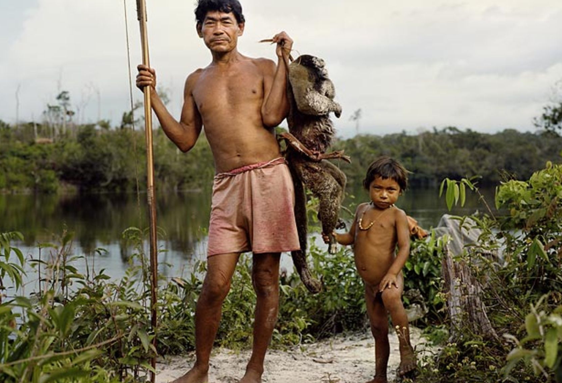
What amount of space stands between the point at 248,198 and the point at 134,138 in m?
0.66

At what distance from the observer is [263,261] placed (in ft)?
11.5

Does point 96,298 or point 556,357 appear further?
point 96,298

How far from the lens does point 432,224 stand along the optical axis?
14.0 m

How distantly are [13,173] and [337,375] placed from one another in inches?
1168

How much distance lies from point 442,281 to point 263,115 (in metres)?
1.40

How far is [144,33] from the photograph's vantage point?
137 inches

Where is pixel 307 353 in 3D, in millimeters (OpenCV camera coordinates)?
(183, 1093, 4654)

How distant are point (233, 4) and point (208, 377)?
6.42ft

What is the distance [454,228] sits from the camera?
5.68 metres

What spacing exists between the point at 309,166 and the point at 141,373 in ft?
4.86

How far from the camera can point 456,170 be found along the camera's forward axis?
94.8 feet

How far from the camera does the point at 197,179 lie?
3282 centimetres

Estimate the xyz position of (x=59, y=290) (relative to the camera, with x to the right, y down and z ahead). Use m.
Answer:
(-1.28, 0.57, 3.98)

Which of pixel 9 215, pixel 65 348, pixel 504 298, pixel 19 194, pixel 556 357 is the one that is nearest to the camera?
pixel 556 357

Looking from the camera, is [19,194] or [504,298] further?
[19,194]

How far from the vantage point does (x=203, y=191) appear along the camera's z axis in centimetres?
3304

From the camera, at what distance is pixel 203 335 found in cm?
347

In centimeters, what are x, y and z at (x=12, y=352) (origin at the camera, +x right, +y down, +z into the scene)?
(-105, 63, 270)

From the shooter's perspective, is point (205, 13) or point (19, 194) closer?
point (205, 13)

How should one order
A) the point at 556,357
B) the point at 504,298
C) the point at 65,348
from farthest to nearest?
the point at 504,298
the point at 65,348
the point at 556,357

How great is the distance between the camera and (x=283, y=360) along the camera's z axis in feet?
14.4

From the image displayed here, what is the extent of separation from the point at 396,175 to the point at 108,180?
31.1 m
